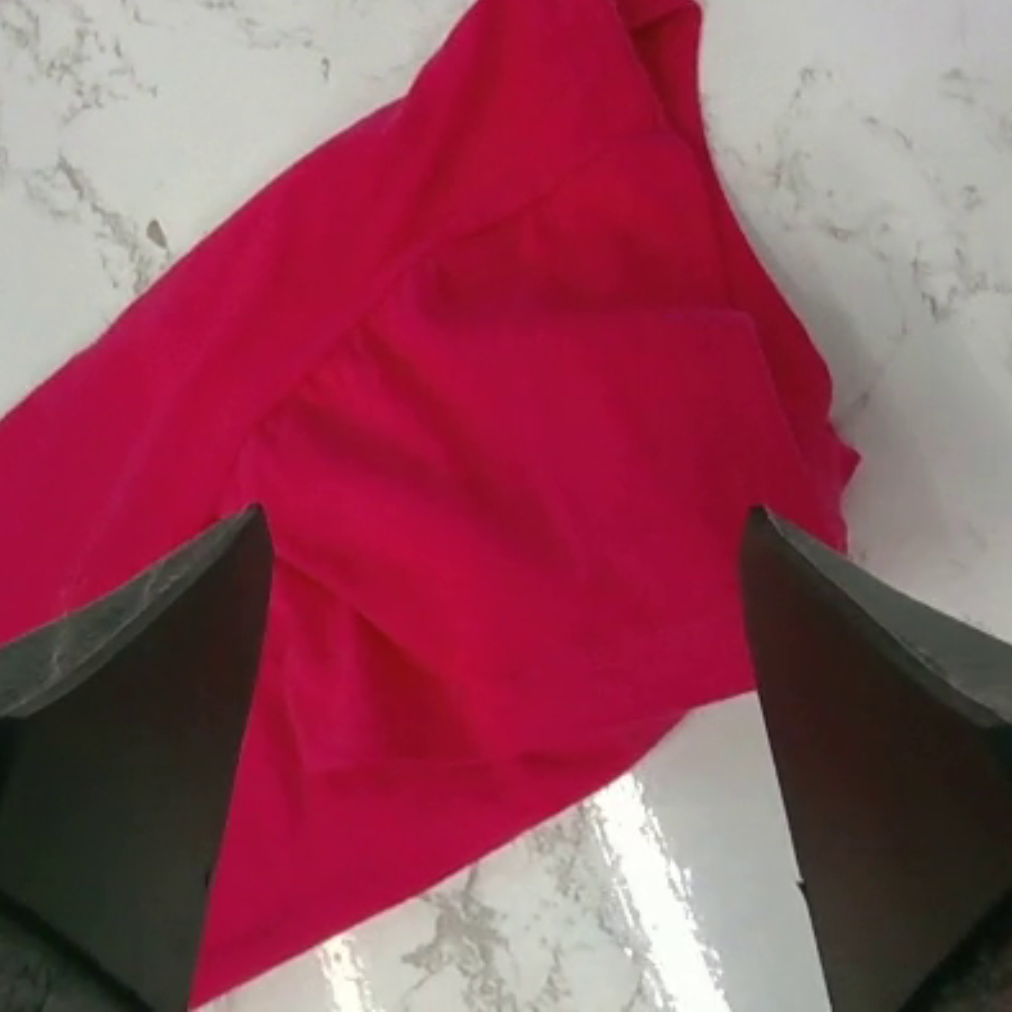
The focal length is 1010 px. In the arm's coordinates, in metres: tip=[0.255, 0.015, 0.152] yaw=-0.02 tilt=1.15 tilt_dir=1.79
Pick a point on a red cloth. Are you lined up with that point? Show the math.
Red cloth: pixel (499, 363)
Where the gripper would land, going straight down: (710, 572)
Error right in the picture ≈ -0.059 m
Error up in the picture ≈ 0.060 m
Picture right, in the arm's axes = (cos(yaw), sin(yaw)) = (cos(-0.02), sin(-0.02)) = (1.000, -0.020)
Picture up, in the arm's axes = (-sin(yaw), cos(yaw)) = (0.020, 1.000)
Move = error right × picture right + error up × picture up = -0.059 × (1.000, -0.020) + 0.060 × (0.020, 1.000) = (-0.058, 0.061) m
Goal = tip + move = (0.255, 0.015) + (-0.058, 0.061) = (0.197, 0.076) m
Length of the move = √((-0.058)² + 0.061²) = 0.084 m
Lined up (within 0.02 m)? 0.084 ≥ 0.02, so no
